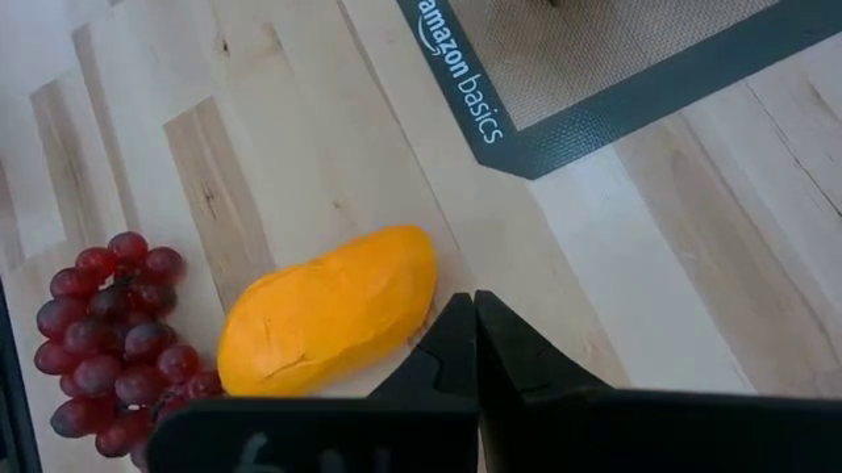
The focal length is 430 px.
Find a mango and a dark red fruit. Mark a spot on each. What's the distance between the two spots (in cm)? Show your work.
Mango: at (329, 313), depth ~ 17.4 cm
Dark red fruit: at (62, 310), depth ~ 19.9 cm
Offset in the image plane ~ 13.3 cm
Depth offset = 19.9 - 17.4 = 2.5 cm
Total distance = sqrt(offset in the image plane**2 + depth offset**2) = sqrt(13.3**2 + 2.5**2) = 13.5 cm
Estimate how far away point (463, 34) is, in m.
0.227
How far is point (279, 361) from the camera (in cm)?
17.5
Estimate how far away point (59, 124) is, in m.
0.277
